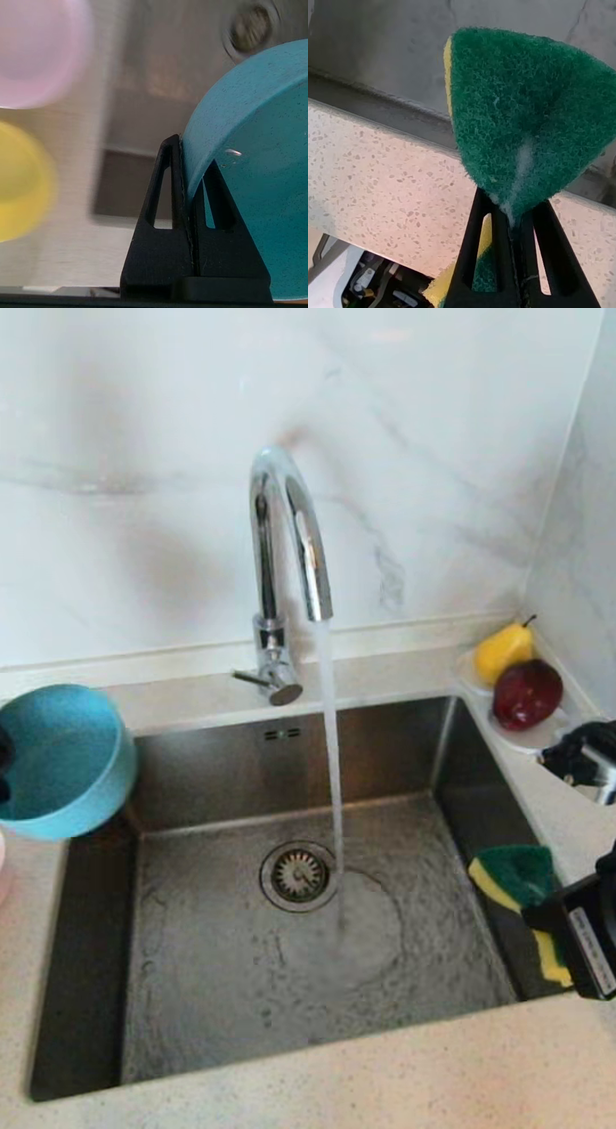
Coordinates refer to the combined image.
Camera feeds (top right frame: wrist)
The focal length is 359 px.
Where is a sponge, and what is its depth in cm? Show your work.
Pixel: (532, 119)
Endpoints: (467, 27), (586, 168)
Apparent size = √((586 - 467)² + (168 - 27)²) = 185 px
Real size ≈ 5.1 cm
Depth = focal length × real size / apparent size = 359 × 5.1 / 185 = 9.9 cm
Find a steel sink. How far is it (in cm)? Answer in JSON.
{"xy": [506, 21], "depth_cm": 44.9}
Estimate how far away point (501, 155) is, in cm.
10.0
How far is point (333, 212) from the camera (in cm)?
30.2
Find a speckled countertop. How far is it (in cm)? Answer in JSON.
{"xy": [351, 182], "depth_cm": 29.4}
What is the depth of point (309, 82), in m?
0.458
